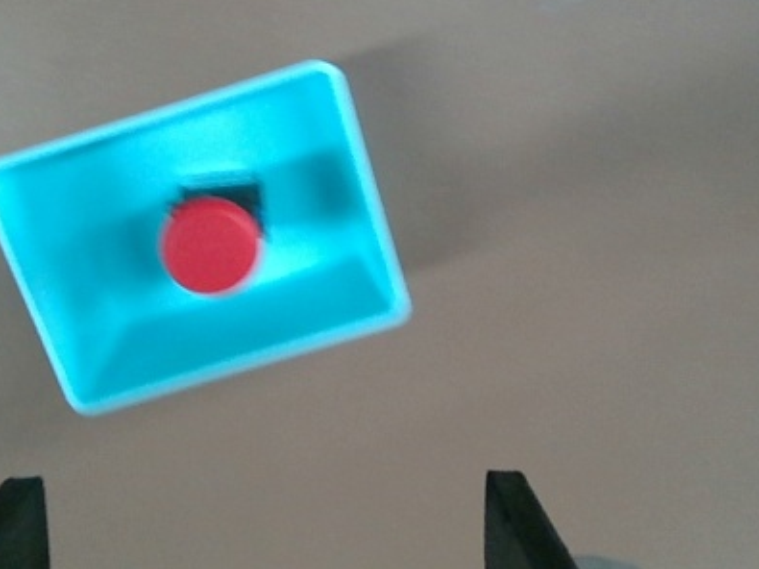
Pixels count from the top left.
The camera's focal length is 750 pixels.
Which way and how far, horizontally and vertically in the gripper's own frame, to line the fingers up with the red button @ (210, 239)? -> 3 cm left / 4 cm up
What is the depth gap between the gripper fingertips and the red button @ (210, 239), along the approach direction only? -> approx. 12 cm
